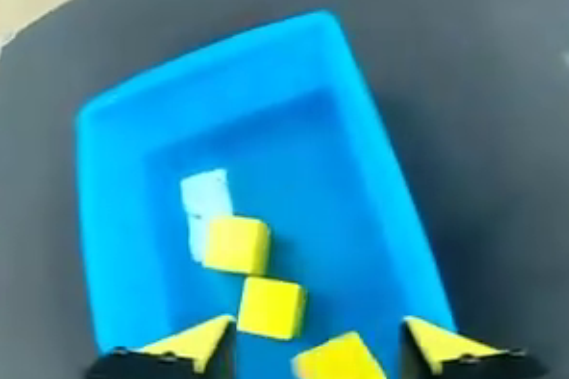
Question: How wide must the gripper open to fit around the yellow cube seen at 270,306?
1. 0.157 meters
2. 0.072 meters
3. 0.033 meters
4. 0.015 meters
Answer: 3

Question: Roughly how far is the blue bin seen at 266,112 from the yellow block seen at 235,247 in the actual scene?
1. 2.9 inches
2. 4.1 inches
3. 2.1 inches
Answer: 2

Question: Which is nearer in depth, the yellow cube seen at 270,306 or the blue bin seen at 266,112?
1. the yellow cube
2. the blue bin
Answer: 1

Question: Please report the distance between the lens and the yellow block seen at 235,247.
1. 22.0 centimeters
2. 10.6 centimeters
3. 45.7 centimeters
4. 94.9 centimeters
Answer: 1

